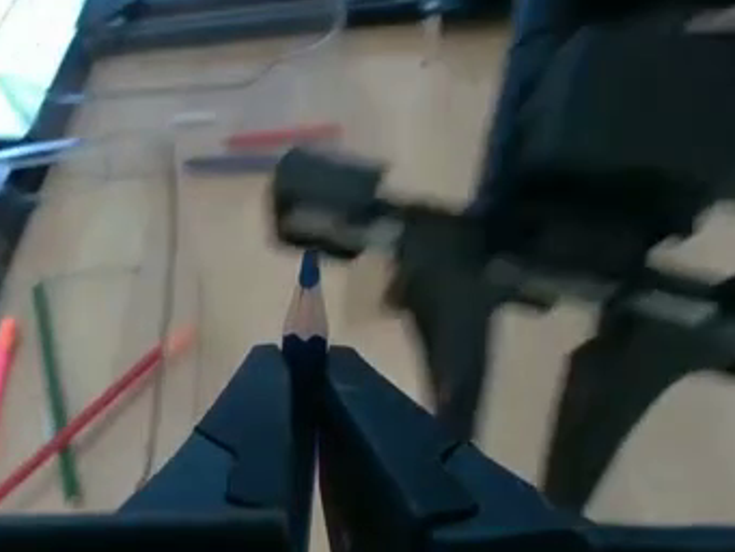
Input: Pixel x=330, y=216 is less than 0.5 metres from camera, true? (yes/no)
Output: yes
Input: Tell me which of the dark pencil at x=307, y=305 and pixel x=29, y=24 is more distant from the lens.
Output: pixel x=29, y=24
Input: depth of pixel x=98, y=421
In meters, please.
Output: about 0.392 metres
